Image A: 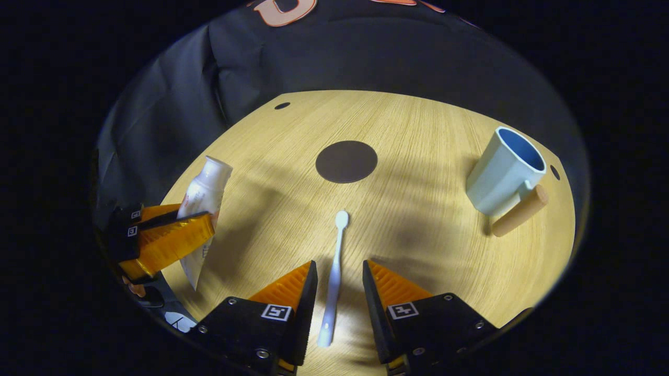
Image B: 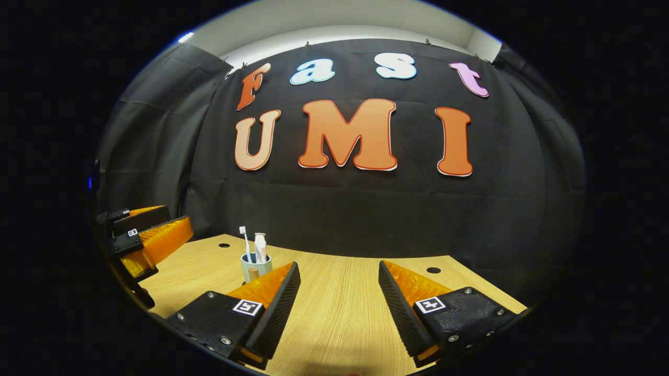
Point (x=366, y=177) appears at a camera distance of 21in.
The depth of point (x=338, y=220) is 22in.
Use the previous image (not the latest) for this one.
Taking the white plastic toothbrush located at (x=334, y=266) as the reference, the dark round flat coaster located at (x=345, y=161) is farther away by 4in.
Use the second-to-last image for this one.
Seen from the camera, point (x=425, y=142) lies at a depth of 10in.
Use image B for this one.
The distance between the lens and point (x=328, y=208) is 22in.
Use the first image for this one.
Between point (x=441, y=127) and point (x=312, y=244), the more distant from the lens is point (x=441, y=127).
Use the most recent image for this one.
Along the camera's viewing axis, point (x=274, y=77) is 22in out.
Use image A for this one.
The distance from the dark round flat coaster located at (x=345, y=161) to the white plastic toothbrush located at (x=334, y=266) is 6in.
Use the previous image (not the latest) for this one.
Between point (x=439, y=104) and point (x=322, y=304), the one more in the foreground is point (x=322, y=304).
